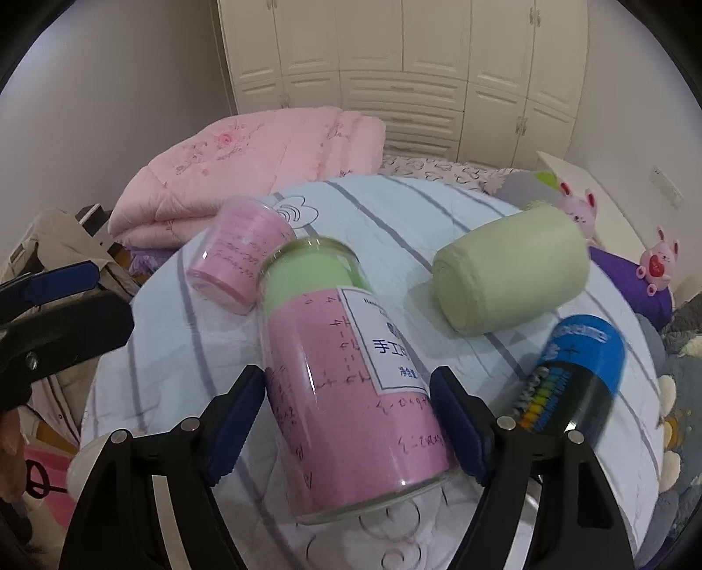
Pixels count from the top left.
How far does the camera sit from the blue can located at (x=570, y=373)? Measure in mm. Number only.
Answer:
98
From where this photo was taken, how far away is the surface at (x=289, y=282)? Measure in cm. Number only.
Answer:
12.7
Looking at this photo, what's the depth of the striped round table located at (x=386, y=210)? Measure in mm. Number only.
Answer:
260
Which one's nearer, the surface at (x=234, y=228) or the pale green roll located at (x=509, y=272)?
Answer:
pale green roll located at (x=509, y=272)
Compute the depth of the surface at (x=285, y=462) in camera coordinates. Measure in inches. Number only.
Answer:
3.3
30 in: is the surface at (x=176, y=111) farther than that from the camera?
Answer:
yes
